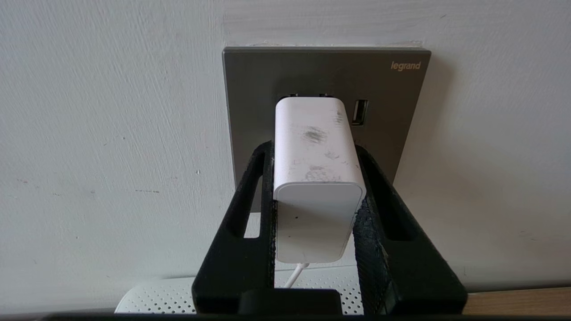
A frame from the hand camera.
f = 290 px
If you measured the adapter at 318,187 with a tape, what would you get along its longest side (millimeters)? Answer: 72 millimeters
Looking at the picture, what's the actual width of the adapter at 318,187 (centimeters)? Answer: 3.0 centimeters
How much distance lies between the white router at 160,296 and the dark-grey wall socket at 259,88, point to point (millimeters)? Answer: 161 millimeters
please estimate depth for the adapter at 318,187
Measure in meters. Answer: 0.094 meters
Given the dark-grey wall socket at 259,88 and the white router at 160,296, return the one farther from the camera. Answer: The white router
